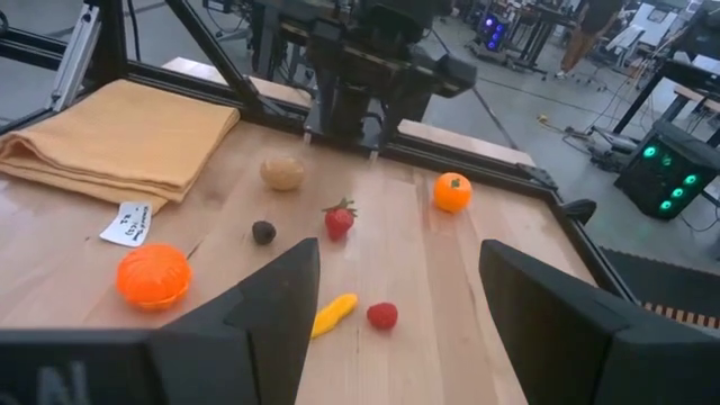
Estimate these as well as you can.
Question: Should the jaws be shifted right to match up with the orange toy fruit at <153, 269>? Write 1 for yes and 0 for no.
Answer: 0

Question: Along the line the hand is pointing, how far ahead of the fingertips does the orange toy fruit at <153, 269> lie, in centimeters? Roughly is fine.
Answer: I'd say 14 centimeters.

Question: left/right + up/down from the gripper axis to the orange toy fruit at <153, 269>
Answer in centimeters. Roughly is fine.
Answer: Move the gripper 17 centimeters left and 9 centimeters down.

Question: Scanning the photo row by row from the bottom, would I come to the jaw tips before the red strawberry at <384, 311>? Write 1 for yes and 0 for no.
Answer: 0.

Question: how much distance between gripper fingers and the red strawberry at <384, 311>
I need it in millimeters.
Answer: 229 millimeters in a straight line.

